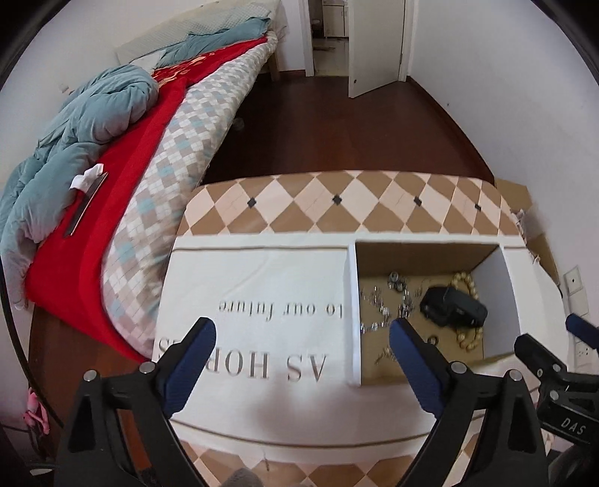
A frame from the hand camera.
Distance of the surface at (x=276, y=170) from the lens, in centimeters?
99.8

I want the one farther from the camera, the surface at (x=440, y=343) or the surface at (x=218, y=208).
surface at (x=218, y=208)

Please estimate how far the white cloth at (x=262, y=269) lies from the surface at (x=276, y=170). (Unit: centimeters)
83.3

How far off is the white cloth at (x=262, y=269) from whoever took this picture, in centimeters?
27.1

Find the distance between the surface at (x=243, y=108) and the camera. (Unit: centimeters)
136.3

